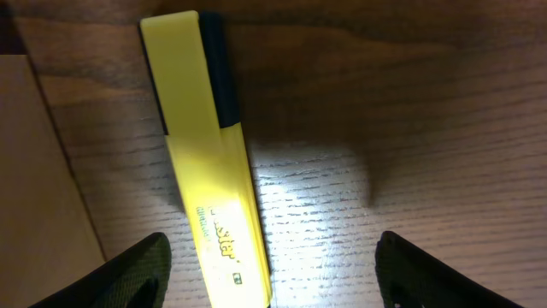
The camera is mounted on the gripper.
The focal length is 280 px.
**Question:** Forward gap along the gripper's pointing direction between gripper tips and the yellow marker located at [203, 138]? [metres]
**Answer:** Close to 0.007 metres.

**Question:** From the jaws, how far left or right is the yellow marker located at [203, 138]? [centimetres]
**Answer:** Probably 2.0 centimetres left.

